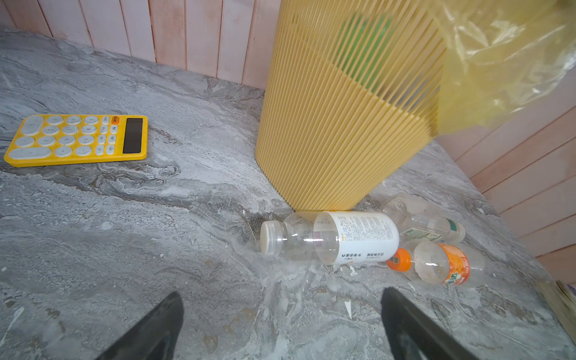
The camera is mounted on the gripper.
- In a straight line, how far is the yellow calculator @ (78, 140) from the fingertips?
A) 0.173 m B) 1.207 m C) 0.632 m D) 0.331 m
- D
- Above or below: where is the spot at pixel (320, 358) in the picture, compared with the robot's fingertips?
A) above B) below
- B
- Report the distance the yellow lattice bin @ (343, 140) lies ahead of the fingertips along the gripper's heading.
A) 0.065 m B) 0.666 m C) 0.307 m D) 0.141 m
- D
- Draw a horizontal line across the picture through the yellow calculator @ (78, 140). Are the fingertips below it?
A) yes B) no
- A
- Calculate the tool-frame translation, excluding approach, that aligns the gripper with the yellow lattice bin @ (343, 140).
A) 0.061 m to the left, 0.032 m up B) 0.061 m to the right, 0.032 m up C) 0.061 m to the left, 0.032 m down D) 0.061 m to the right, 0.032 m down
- B
